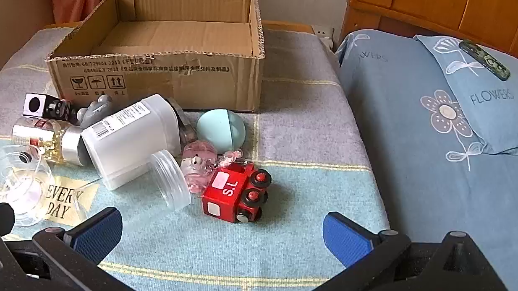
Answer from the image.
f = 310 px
- Suppose the red toy train was accidentally set down in the white bottle at x=134, y=137's spot. To return it, should it go right or left in this view?
- right
- Suppose the white bottle at x=134, y=137 moved straight down the image without any sideways drift. Would it end up in the left half of the frame?
- yes
- If a crop mistakenly cut the part of the open cardboard box at x=159, y=79 out of the photo, which half was removed, left or right?
- left
